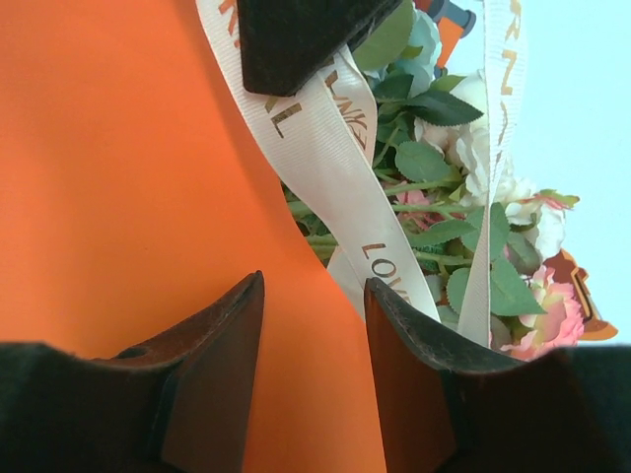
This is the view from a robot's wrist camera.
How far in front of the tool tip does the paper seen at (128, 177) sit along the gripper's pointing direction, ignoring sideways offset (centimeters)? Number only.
1.6
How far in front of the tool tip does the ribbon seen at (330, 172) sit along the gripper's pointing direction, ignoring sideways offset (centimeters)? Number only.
1.2
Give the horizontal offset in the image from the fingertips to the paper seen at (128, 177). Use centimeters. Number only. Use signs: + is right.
-6.2
